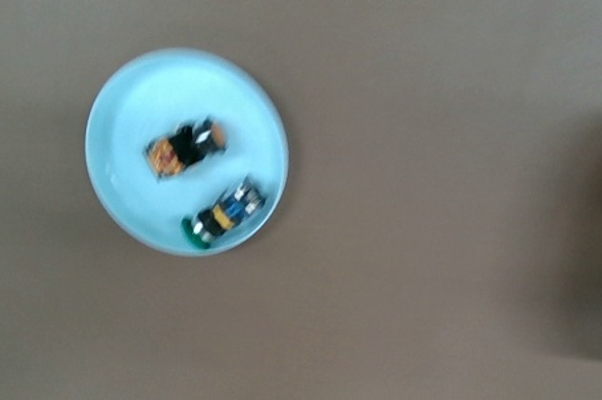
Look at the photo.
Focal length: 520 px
Turn the image a quarter turn anticlockwise: which of the green-capped switch @ (224, 213) or the orange switch @ (183, 149) is then nearer the right-hand edge? Return JSON.

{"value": "the green-capped switch"}

Left or right: which direction should I push the orange switch @ (183, 149) to widen its gap from the photo's centre line? Return JSON.

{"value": "left"}

